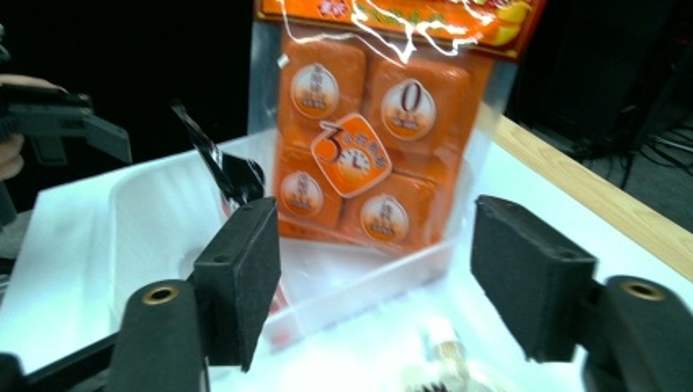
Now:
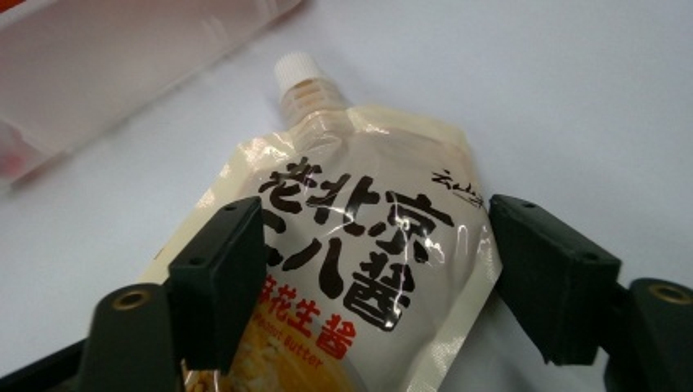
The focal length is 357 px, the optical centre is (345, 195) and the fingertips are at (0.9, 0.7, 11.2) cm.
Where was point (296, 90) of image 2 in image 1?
[443, 345]
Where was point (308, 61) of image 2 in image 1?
[450, 327]
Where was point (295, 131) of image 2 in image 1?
[438, 366]
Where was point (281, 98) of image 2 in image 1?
[433, 345]
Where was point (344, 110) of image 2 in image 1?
[465, 361]
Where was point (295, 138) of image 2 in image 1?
[438, 372]
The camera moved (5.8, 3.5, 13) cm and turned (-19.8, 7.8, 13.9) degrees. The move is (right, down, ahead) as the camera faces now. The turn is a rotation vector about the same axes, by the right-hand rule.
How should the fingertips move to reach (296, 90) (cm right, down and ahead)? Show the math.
Match in image 1: (443, 345)
Lens distortion: small
With the camera's turn undone = (443, 345) rotated by (19.8, -7.8, -13.9) degrees = (403, 193)
Disparity in x = 403 - 296 = 107 px
Pixels from centre = 403 - 345 = 58 px
Depth = (focal length · move right - pixels from centre · move ahead) / disparity = (357 · 5.8 - 58 · 13) / 107 = (2070.6 - 754) / 107 = 1316.6 / 107 = 12.3 cm
Right of the camera = (x - centre x) · depth / focal length = (296 - 345) · 12.3 / 357 = -1.7 cm
Down from the camera = (y - centre y) · depth / focal length = (90 - 195) · 12.3 / 357 = -3.6 cm
Offset = (right, down, depth) - fingertips = (-1.7, -3.6, 12.3) - (0.9, 0.7, 11.2) = (-2.6, -4.3, 1.1) cm
Between the fingers? no
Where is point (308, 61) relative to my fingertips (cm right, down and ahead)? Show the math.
Match in image 1: (450, 327)
Lens distortion: small
With the camera's turn undone = (450, 327) rotated by (19.8, -7.8, -13.9) degrees = (407, 176)
Disparity in y = 176 - 61 = 115 px
Pixels from centre = 176 - 195 = -19 px
Depth = (focal length · move down - pixels from centre · move ahead) / disparity = (357 · 3.5 - (-19) · 13) / 115 = (1249.5 - (-247)) / 115 = 1496.5 / 115 = 13.0 cm
Right of the camera = (x - centre x) · depth / focal length = (308 - 345) · 13.0 / 357 = -1.3 cm
Down from the camera = (y - centre y) · depth / focal length = (61 - 195) · 13.0 / 357 = -4.9 cm
Offset = (right, down, depth) - fingertips = (-1.3, -4.9, 13.0) - (0.9, 0.7, 11.2) = (-2.2, -5.6, 1.8) cm
Between the fingers? no
